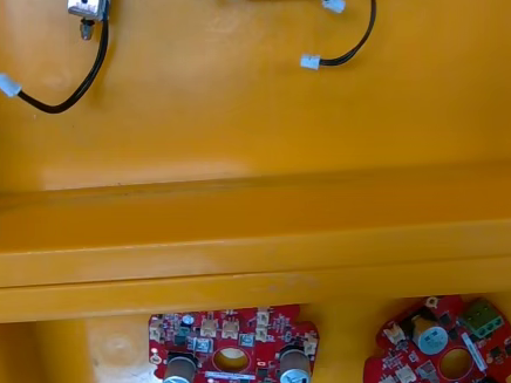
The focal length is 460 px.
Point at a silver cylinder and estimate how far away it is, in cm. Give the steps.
Position in the image: (294, 369)
Edges: (280, 370), (309, 370)
Apparent size = 309 - 280 = 29 px
Real size ~ 1.5 cm
Distance = focal length * real size / apparent size = 460 * 1.5 / 29 = 23.8 cm
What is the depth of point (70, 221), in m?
0.20
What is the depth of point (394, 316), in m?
0.25
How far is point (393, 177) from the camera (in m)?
0.22
